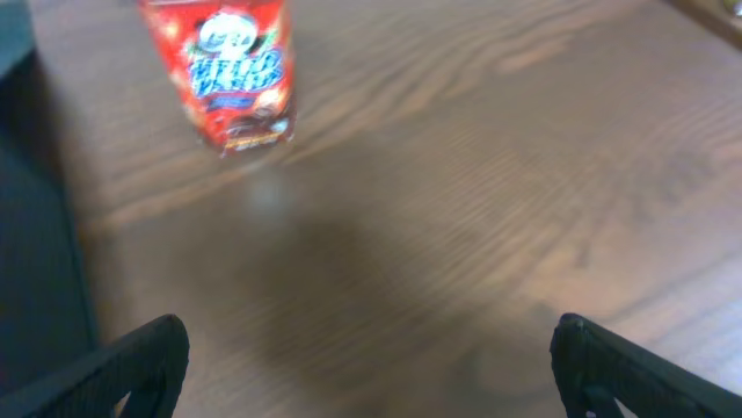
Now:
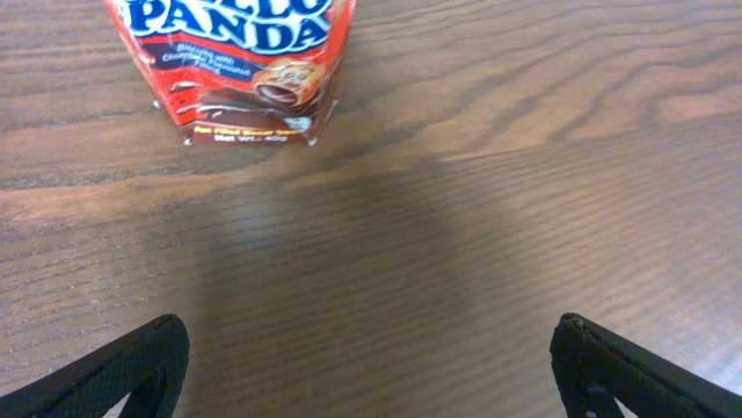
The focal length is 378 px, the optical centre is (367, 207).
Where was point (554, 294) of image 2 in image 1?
[450, 182]
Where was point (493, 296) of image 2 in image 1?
[413, 191]
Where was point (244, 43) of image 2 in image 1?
[245, 89]
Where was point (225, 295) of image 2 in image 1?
[265, 223]
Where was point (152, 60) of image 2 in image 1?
[204, 110]
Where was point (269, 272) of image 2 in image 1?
[285, 207]
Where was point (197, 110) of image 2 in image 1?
[227, 133]
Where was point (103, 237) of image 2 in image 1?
[193, 212]
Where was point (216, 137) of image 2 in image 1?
[237, 148]
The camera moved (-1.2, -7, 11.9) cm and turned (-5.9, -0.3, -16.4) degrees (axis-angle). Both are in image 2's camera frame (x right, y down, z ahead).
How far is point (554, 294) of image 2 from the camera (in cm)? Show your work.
Same point in image 1: (450, 182)
Lens distortion: small
Without the rotation = (450, 182) rotated by (5.9, 0.3, 16.4) degrees = (462, 168)
Shift in y = 168 - 294 = -126 px
Pixels from centre = 168 - 207 = -39 px
Depth = (focal length · move down - pixels from centre · move ahead) / shift = (378 · (-7) - (-39) · 11.9) / (-126) = (-2646 - (-464.1)) / (-126) = -2181.9 / (-126) = 17.3 cm
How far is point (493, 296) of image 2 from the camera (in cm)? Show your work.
Same point in image 1: (413, 191)
Lens distortion: small
Without the rotation = (413, 191) rotated by (5.9, 0.3, 16.4) degrees = (424, 166)
Shift in y = 166 - 296 = -130 px
Pixels from centre = 166 - 207 = -41 px
Depth = (focal length · move down - pixels from centre · move ahead) / shift = (378 · (-7) - (-41) · 11.9) / (-130) = (-2646 - (-487.9)) / (-130) = -2158.1 / (-130) = 16.6 cm
